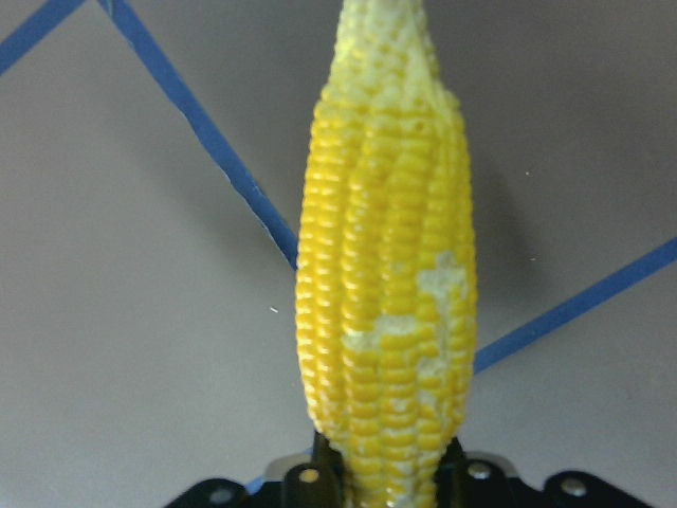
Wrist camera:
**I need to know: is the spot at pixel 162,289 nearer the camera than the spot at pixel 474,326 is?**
no

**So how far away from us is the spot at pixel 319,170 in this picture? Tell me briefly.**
It's about 11.8 centimetres away.

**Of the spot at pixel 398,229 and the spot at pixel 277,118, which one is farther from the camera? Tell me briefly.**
The spot at pixel 277,118 is the more distant one.

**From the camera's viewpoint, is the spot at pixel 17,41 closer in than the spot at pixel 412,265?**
no

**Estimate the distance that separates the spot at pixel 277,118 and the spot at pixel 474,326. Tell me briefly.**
~12.1 centimetres

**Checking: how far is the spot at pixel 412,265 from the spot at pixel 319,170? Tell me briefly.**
Straight line: 3.1 centimetres.

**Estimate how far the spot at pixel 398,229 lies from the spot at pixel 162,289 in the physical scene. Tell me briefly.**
~14.5 centimetres

